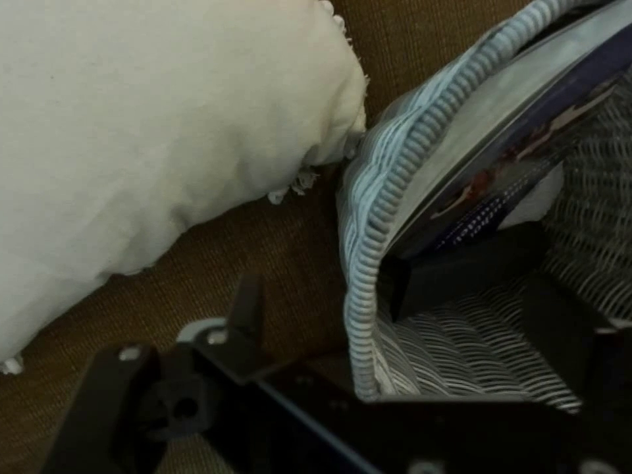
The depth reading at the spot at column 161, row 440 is 112 millimetres.
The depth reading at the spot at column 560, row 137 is 312 millimetres.
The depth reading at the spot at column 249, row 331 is 127 millimetres.
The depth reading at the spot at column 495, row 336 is 394 millimetres.
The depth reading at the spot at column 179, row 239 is 407 millimetres.
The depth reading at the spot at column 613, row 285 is 371 millimetres.
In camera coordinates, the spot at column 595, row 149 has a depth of 384 millimetres.
